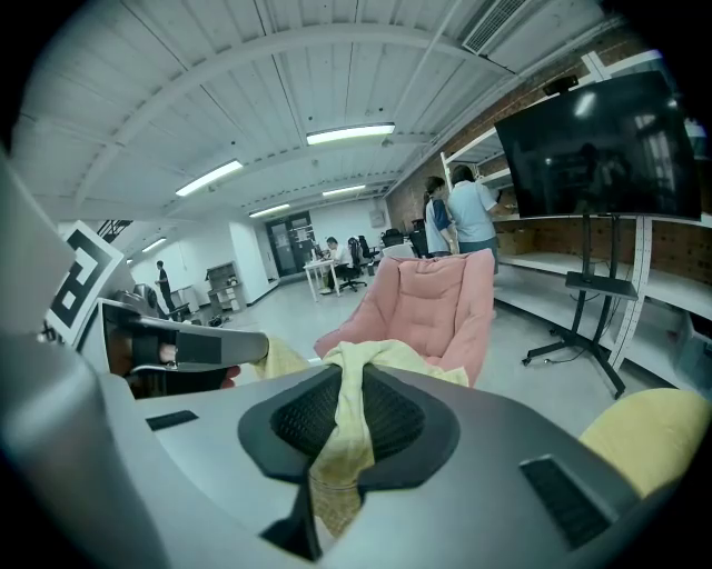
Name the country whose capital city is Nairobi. Nairobi is the capital of Kenya.
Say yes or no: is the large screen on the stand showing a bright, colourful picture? No, it's dark.
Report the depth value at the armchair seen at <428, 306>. around 80 cm
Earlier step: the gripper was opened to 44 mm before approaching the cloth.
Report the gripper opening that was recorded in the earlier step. The gripper was opened to 44 mm.
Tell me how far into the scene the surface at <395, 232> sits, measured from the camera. around 372 cm
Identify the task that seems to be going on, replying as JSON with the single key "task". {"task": "handling a pale yellow cloth with a gripper near a pink chair"}
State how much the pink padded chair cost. The photo doesn't show what the pink chair cost, so I can't tell.
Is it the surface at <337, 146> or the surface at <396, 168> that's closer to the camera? the surface at <337, 146>
